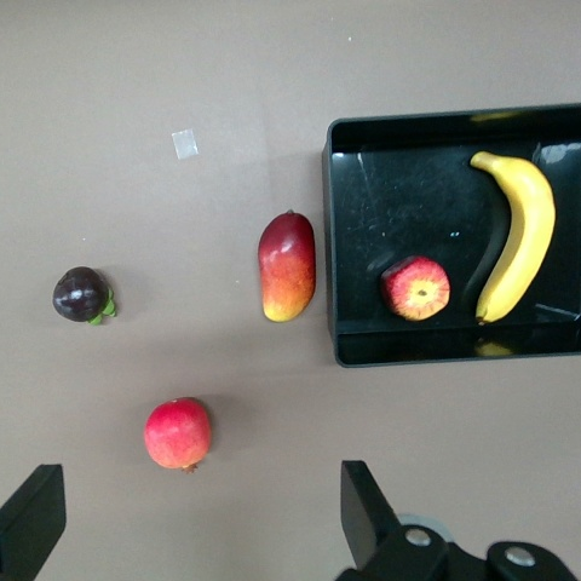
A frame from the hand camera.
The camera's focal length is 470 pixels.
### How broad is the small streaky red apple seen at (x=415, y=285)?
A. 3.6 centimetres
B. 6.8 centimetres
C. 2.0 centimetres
B. 6.8 centimetres

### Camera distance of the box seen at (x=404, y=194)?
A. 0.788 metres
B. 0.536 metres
B. 0.536 metres

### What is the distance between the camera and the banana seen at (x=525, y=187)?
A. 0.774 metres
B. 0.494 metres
B. 0.494 metres

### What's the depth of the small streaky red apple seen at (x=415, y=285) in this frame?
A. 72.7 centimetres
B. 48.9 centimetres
B. 48.9 centimetres

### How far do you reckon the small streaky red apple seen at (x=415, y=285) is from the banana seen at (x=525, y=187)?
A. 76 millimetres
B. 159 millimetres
B. 159 millimetres

